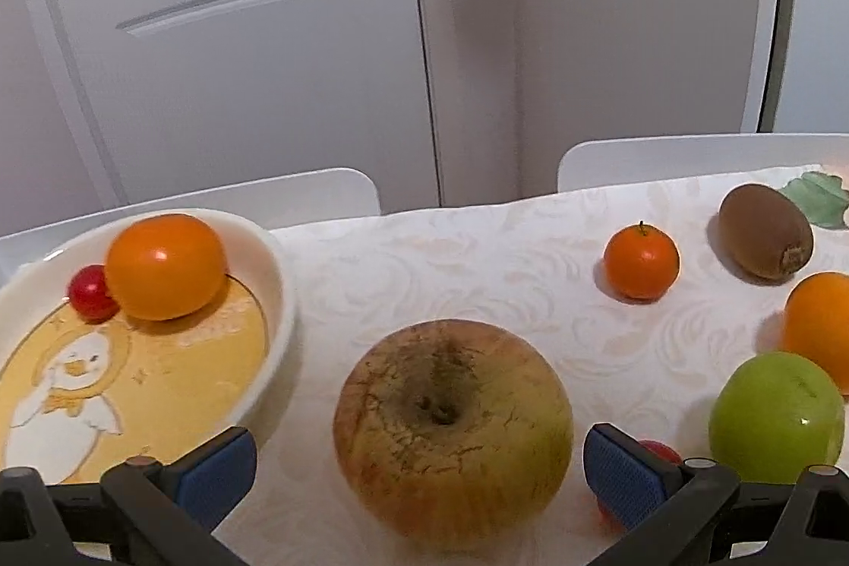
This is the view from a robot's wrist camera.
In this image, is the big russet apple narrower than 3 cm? no
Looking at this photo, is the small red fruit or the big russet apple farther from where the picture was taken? small red fruit
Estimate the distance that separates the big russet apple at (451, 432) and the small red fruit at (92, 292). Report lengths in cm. 21.9
